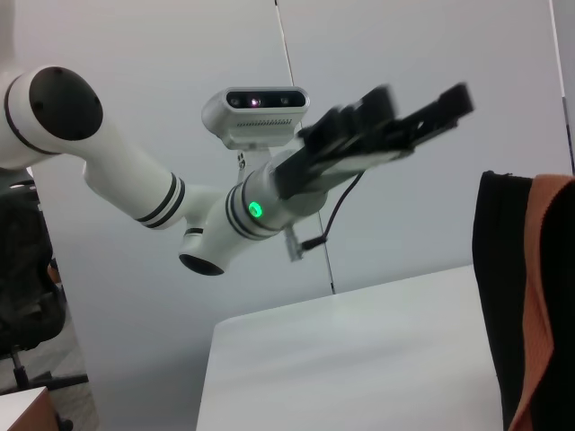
Which is at a greater distance from the camera, the surface at <515, 184> or the surface at <109, 219>?

The surface at <109, 219>

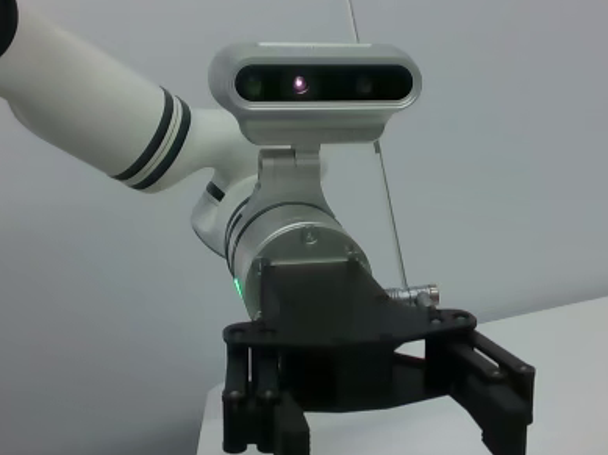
Which is at a greater distance from the camera, the surface at <558, 286> or the surface at <435, 444>?

The surface at <558, 286>

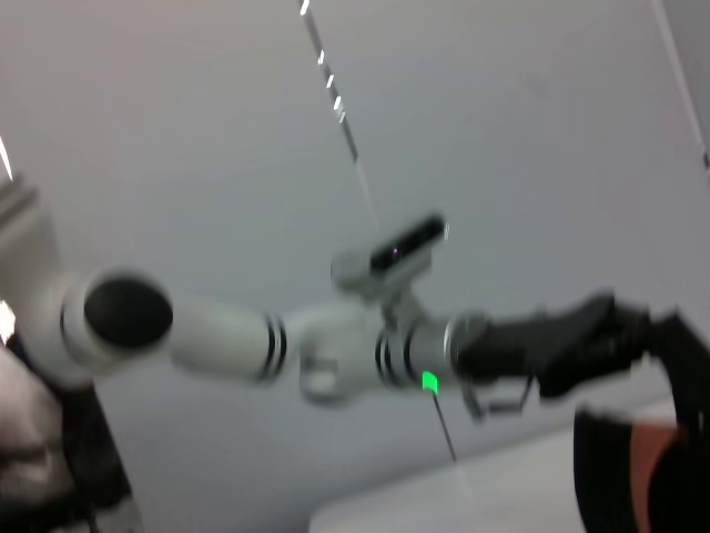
Which is at a greater distance from the camera, the surface at <342, 36> or the surface at <401, 364>?

The surface at <342, 36>

